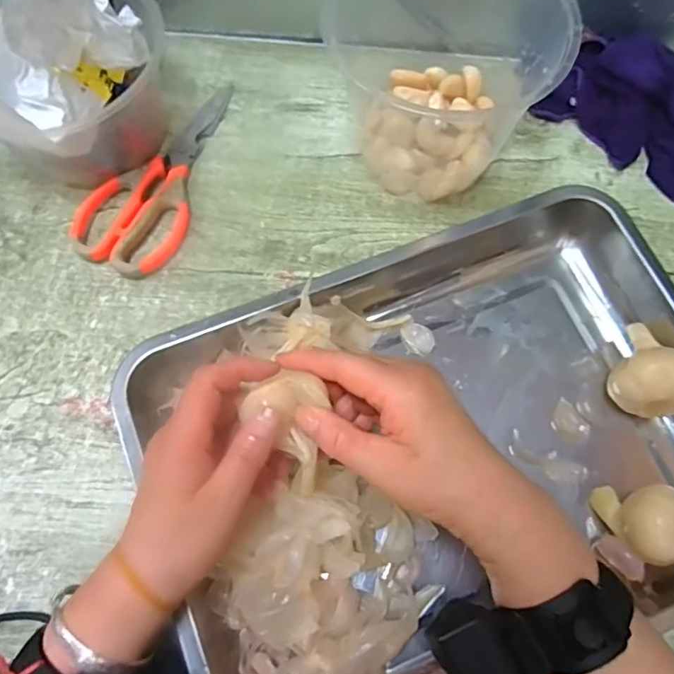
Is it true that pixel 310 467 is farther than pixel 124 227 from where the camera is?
No

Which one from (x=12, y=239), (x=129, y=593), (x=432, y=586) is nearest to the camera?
(x=129, y=593)

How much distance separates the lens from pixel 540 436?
39.2 cm

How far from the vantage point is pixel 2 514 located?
0.374m

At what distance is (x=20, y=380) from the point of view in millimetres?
412

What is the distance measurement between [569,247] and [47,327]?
1.363ft

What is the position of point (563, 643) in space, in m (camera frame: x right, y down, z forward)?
(0.112, 0.152, 0.258)

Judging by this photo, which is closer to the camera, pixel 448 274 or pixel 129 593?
pixel 129 593

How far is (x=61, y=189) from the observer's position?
47.9 cm

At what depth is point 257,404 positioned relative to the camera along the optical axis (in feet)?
0.981

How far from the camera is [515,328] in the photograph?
0.424 m

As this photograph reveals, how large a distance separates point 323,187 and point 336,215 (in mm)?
29

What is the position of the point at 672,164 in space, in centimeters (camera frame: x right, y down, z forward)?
(29.0, -14.8, 47.2)

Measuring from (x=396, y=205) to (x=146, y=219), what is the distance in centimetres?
20.8

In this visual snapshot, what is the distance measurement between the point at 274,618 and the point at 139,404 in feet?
0.538

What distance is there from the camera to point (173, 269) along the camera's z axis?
447mm

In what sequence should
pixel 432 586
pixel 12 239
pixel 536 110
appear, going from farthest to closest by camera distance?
pixel 536 110, pixel 12 239, pixel 432 586

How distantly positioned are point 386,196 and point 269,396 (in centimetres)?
24.2

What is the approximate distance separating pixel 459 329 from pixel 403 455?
0.177 metres

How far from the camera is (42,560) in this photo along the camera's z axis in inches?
14.27

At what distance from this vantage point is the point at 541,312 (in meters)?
0.430

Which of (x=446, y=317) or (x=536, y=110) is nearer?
(x=446, y=317)

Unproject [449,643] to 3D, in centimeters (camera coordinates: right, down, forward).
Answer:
(5.6, 15.3, 26.1)
